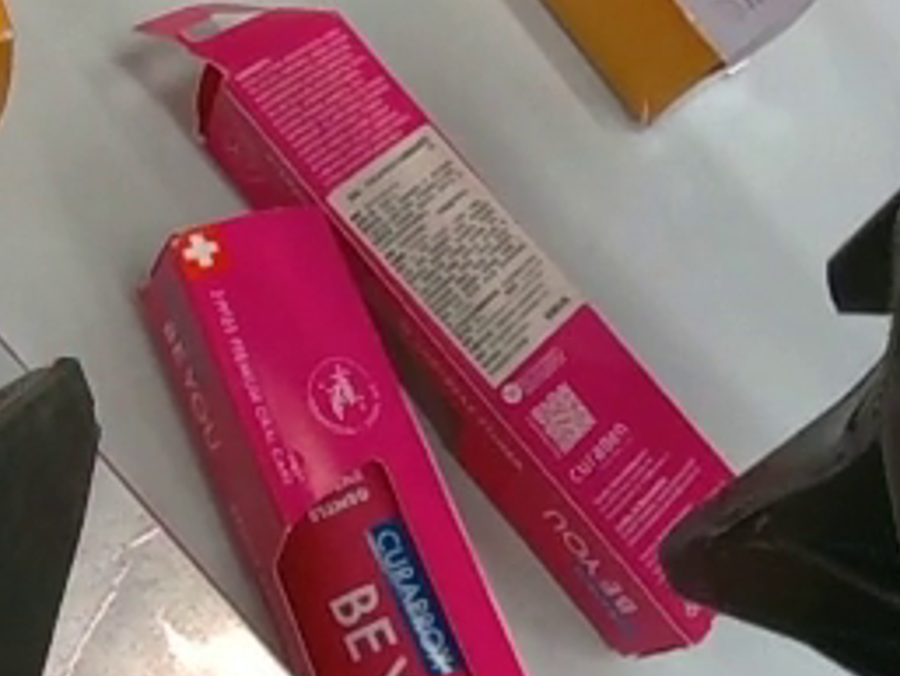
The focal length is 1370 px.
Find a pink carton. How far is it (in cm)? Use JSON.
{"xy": [551, 415], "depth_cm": 29.5}
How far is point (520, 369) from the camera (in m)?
0.297
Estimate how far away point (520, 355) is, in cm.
29.8
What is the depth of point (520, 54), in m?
0.377
